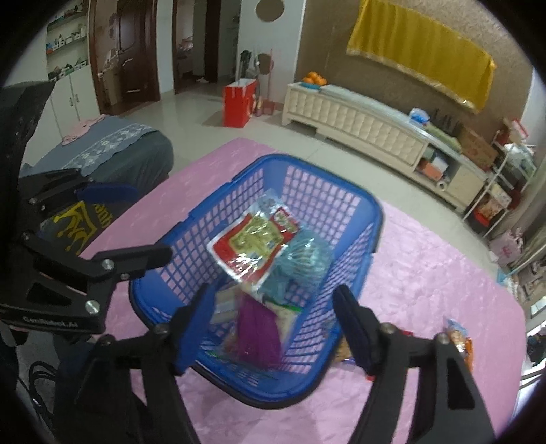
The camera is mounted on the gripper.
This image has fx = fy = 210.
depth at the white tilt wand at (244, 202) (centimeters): not in this picture
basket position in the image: (327, 191)
